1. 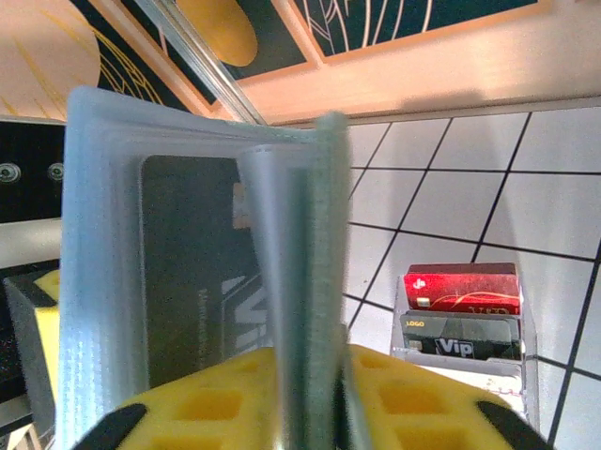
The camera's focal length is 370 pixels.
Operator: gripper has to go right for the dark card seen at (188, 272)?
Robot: No.
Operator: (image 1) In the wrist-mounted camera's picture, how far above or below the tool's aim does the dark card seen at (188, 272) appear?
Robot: About 1.4 centimeters up.
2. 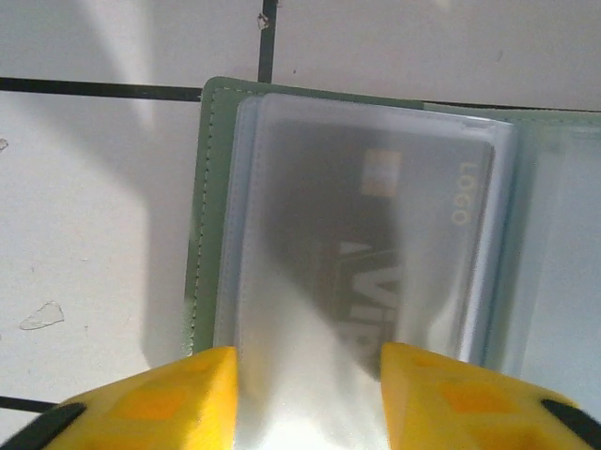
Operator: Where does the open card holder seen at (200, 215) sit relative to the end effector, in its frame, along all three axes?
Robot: Head 3.1 centimeters left, 2.8 centimeters up and 2.9 centimeters forward.
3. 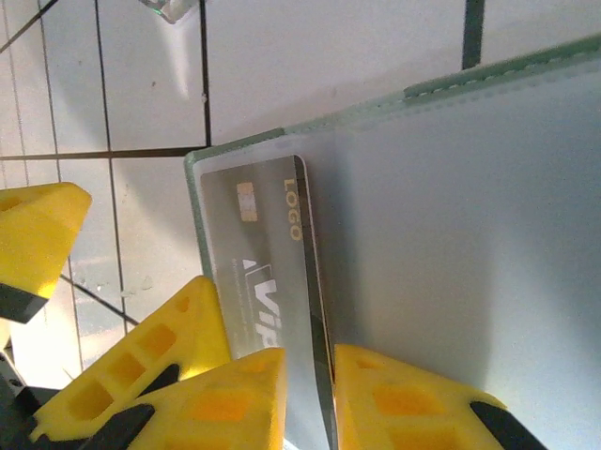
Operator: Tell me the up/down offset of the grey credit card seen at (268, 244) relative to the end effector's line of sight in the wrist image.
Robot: Roughly 1.5 centimeters up.
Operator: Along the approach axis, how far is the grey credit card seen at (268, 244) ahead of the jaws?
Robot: Roughly 3.7 centimeters ahead of the tips.
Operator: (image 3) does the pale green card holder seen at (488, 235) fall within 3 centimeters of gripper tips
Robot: No.
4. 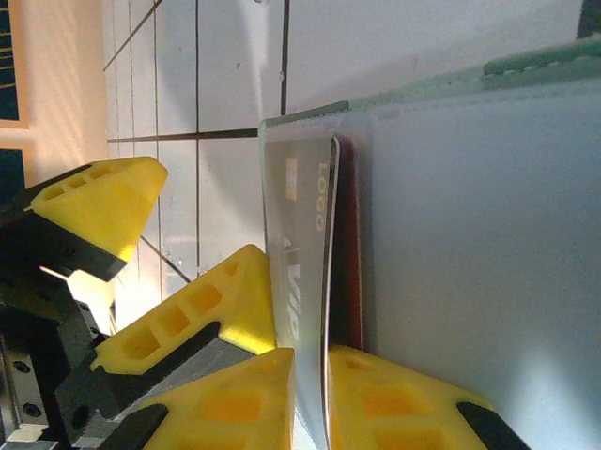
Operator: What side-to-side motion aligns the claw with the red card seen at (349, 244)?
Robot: Around 1.2 centimeters right.
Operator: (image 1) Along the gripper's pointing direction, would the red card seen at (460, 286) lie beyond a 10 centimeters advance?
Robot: Yes.
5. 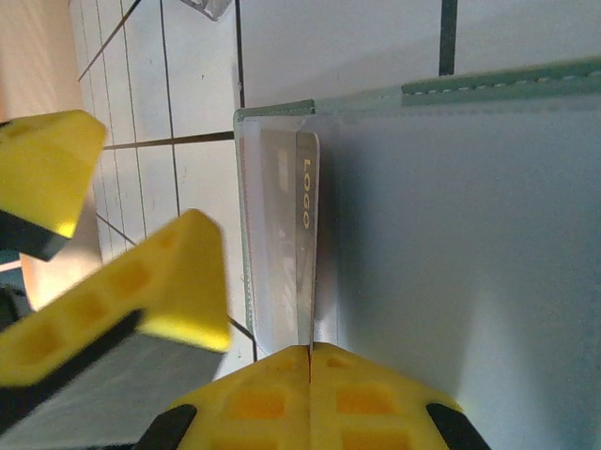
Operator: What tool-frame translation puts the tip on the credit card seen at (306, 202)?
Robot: The move is 0.0 centimeters left, 2.6 centimeters up and 4.5 centimeters forward.
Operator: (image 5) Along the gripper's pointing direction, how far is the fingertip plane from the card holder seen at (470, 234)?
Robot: Roughly 0.8 centimeters ahead of the tips.
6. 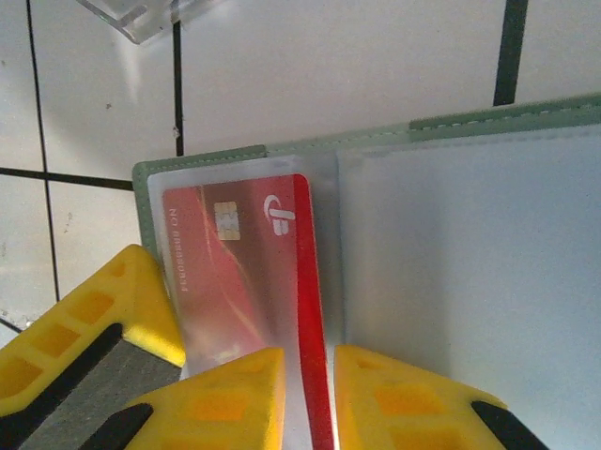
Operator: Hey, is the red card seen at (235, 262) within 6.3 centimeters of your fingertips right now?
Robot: Yes.
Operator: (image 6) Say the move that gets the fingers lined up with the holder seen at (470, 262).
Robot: Go 3.4 centimeters right and 3.1 centimeters up.
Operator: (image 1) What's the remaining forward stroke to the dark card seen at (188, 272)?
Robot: Estimated 2.1 centimeters.
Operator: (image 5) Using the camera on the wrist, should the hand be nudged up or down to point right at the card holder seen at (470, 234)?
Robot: Move up in the image.
